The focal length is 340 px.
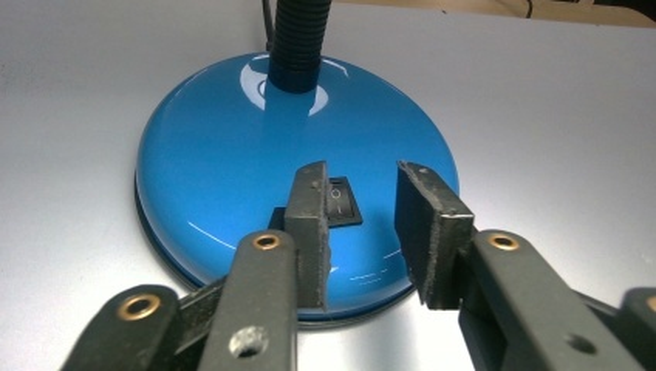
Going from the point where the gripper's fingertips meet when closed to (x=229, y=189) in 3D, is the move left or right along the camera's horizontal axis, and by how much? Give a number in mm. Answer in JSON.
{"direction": "left", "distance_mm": 45}

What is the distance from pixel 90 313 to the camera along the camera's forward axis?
0.109m

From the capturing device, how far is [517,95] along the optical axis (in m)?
0.249

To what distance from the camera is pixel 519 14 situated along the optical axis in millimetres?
379

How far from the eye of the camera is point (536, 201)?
7.20 inches

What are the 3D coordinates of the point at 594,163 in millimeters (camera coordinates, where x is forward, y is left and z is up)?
(216, -173, 15)

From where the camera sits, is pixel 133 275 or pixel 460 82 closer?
pixel 133 275

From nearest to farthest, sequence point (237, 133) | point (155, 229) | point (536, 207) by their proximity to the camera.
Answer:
point (155, 229) → point (237, 133) → point (536, 207)

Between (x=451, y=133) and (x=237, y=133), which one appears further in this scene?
(x=451, y=133)

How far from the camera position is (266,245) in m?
0.072

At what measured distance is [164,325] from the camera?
0.052m

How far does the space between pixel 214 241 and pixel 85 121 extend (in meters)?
0.102

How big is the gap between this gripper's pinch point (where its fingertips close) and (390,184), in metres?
0.030

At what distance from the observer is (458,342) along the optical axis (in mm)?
126

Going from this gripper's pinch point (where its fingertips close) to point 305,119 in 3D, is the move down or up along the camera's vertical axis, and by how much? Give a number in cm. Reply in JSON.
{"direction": "up", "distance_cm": 3.1}

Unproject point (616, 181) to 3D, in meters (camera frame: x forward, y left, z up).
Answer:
(0.209, -0.181, 0.003)

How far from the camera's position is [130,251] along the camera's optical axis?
0.405 ft

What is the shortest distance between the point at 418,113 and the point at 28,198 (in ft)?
0.562

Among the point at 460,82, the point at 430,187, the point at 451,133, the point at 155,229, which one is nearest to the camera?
the point at 430,187

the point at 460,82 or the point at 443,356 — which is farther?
the point at 460,82

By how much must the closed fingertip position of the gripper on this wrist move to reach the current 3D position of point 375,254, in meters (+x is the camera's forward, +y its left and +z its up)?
(0.006, -0.007, -0.022)

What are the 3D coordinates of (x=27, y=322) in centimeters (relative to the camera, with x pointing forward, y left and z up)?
(10.4, 9.4, -4.3)

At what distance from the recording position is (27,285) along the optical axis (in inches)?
4.33

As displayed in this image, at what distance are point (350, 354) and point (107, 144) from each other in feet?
0.449

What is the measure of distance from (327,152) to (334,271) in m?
0.051

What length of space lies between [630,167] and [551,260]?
12.1 cm

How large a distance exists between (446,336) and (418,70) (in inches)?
7.23
